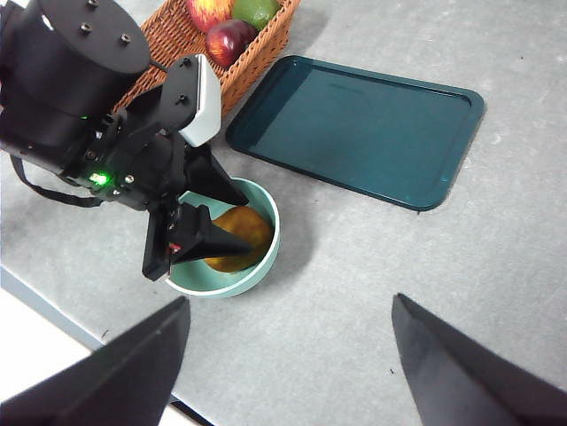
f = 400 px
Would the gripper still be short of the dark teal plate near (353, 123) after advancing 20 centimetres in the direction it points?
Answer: Yes
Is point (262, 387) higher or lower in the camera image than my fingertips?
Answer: Point (262, 387) is lower in the camera image.
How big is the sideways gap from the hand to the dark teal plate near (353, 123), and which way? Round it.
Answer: That's 7 centimetres right.
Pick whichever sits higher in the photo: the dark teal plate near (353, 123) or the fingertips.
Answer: In the photo, the dark teal plate near (353, 123) appears higher than the fingertips.
